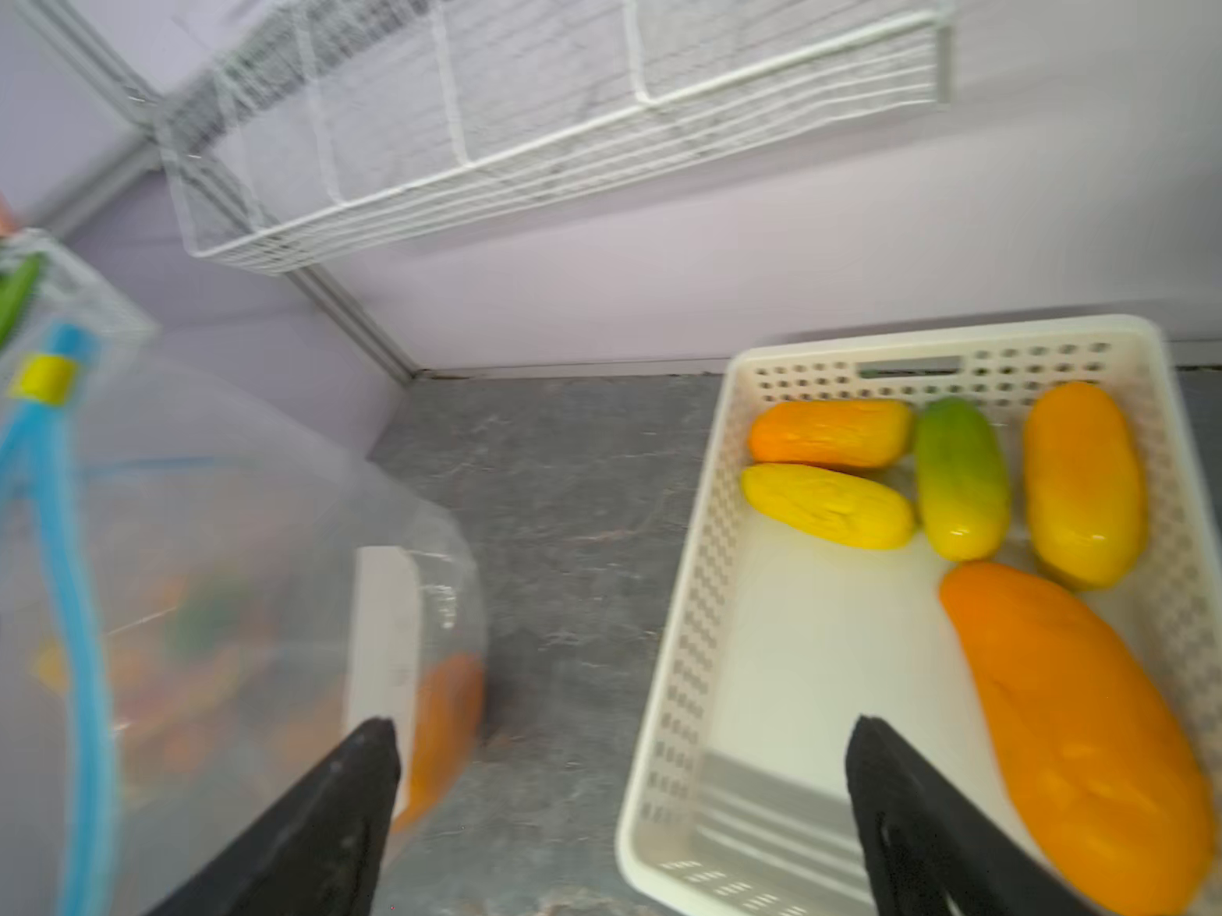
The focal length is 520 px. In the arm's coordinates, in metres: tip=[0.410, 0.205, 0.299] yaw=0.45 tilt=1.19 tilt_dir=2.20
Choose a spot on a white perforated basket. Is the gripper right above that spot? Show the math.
White perforated basket: at (808, 631)
Spot straight below the gripper: (827, 865)
Gap right in the image ≈ 0.017 m, ignoring height (the point only appears left of the landing spot because of the viewpoint)
Gap up in the image ≈ 0.121 m
Image right, in the arm's axes = (cos(yaw), sin(yaw)) = (cos(0.45), sin(0.45)) = (0.900, 0.435)
Image up, in the arm's axes = (-sin(yaw), cos(yaw)) = (-0.435, 0.900)
Move = gap right · image right + gap up · image up = 0.017 · (0.900, 0.435) + 0.121 · (-0.435, 0.900) = (-0.037, 0.116) m
Goal = tip + move = (0.410, 0.205) + (-0.037, 0.116) = (0.373, 0.321) m
Distance to move = √((-0.037)² + 0.116²) = 0.122 m
Lined up (within 0.02 m)? 0.122 ≥ 0.02, so no
